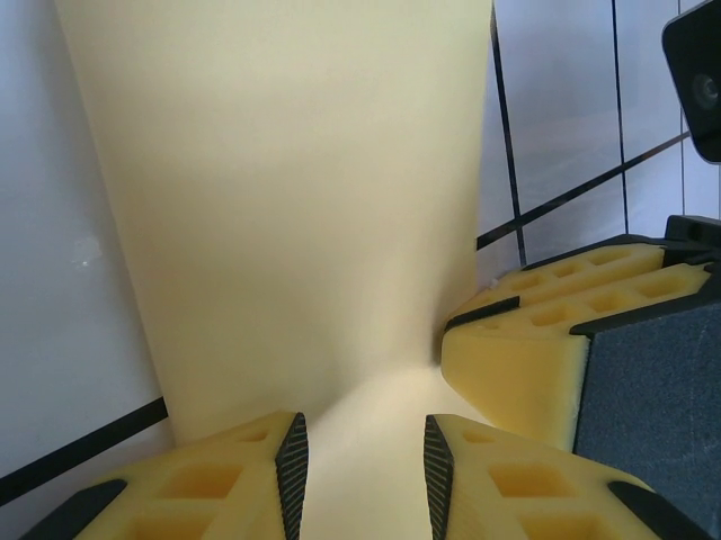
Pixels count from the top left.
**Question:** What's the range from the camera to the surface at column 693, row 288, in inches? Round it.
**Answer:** 4

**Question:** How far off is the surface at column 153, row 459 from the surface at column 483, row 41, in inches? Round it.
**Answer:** 5

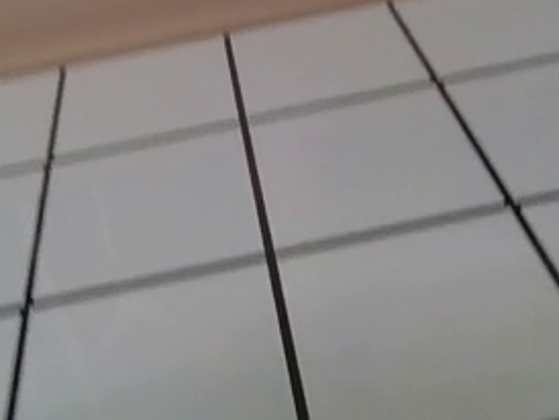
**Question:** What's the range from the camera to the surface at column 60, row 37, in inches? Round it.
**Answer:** 20

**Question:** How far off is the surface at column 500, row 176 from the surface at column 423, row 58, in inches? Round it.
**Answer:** 4

